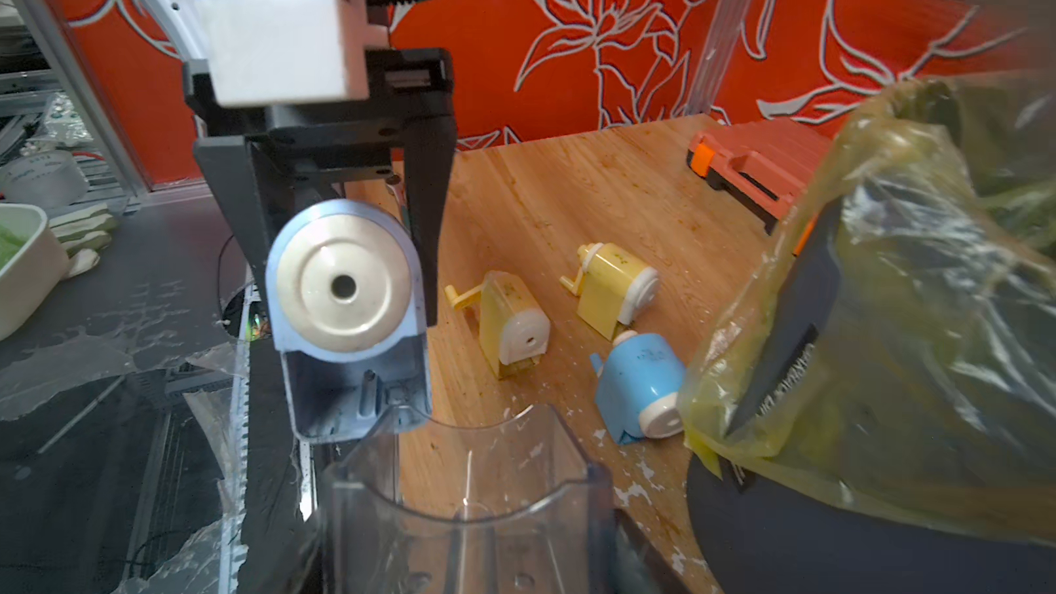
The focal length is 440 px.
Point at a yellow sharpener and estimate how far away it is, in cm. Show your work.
Pixel: (616, 281)
Edges: (580, 318), (631, 254)
Size in pixels = sqrt((631 - 580)**2 + (318 - 254)**2) = 82 px
Real size ~ 8.8 cm
Distance = focal length * real size / size in pixels = 440 * 8.8 / 82 = 47.2 cm
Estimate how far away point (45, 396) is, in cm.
42.3
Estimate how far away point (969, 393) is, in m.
0.132
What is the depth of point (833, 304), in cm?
16.6
